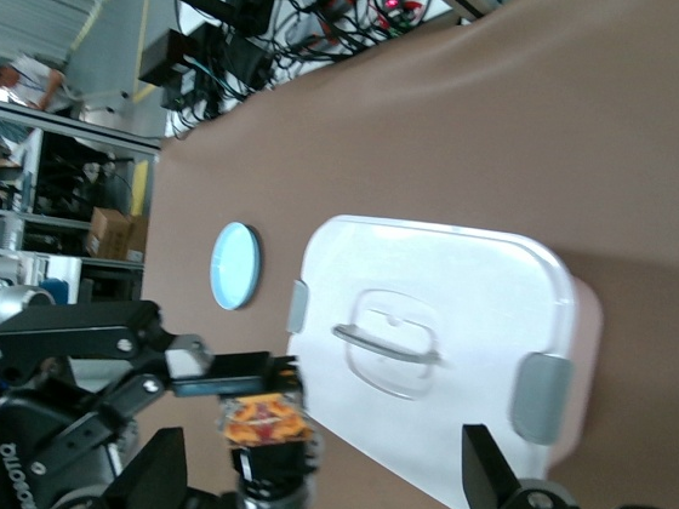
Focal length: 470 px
Please give distance of the spot at (290, 379) from the spot at (592, 287). Use centimetres. A rough figure will do.
Answer:
36 centimetres or so.
Tell me the distance from the viewpoint to the spot at (148, 501). Use centimetres. A rough figure will do.
Answer:
Estimated at 12 centimetres.
From the camera, how far is the spot at (524, 106)? Use centimetres. A rough figure will do.
Answer:
It's 55 centimetres away.
What depth would a depth sensor at the camera report for the spot at (651, 441)? Use centimetres. A rough figure will do.
Answer:
Maybe 41 centimetres.
If you measured from the camera, would the spot at (290, 379) or the spot at (176, 282) be closer?
Answer:
It's the spot at (290, 379).
Please compute the straight-line distance between the spot at (651, 441) and the spot at (524, 106). Use centimetres. A rough figure will do.
Answer:
Around 38 centimetres.
